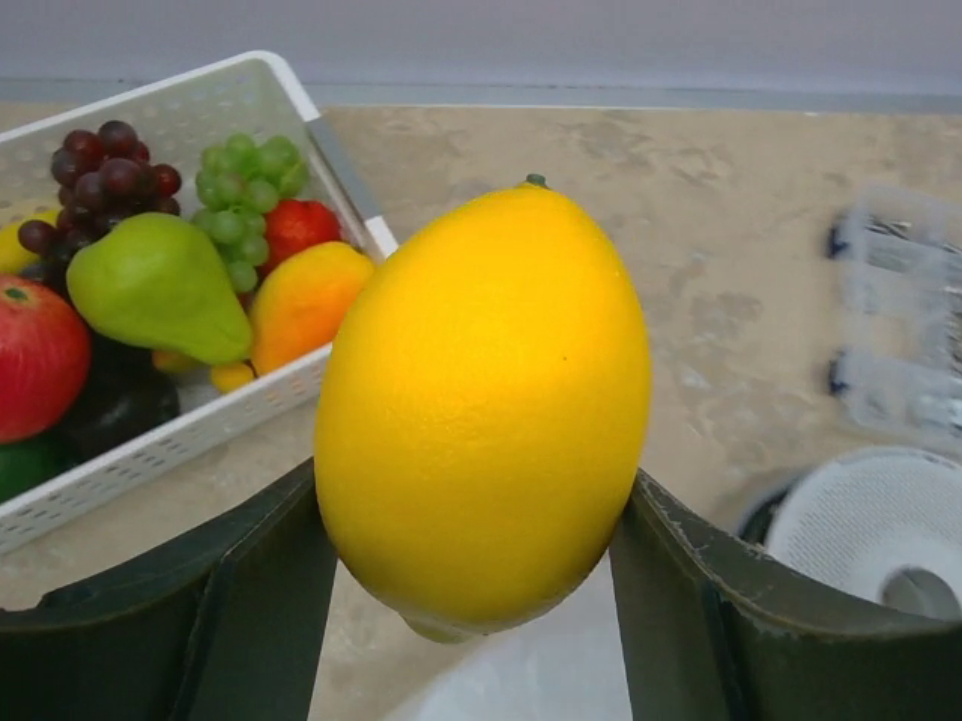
<question>To retreat from the green pear, should a gripper at the image's centre head left or right in the picture?</question>
<answer>right</answer>
<question>Which half of the photo, left or right, would you crop off to get rid of the green pear?</question>
<answer>left</answer>
<question>Relative to the white slotted basket @ (224, 418), is steering to the right a move away from or toward it?</question>
<answer>away from</answer>
<question>If the green pear and the yellow lemon were lined up directly in front of the lens without changing how far each is from it, which would stay fully visible, the green pear or the yellow lemon?</question>
<answer>the yellow lemon</answer>
